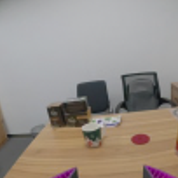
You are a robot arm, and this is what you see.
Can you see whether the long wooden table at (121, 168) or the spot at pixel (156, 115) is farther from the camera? It's the spot at pixel (156, 115).
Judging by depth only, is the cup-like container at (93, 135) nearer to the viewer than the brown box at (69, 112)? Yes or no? yes
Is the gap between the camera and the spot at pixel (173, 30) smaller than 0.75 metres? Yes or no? no
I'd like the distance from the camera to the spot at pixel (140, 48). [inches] It's 74.2 inches away.
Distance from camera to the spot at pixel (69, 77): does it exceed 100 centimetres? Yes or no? yes
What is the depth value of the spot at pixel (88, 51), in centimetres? It's about 199.9 centimetres away.
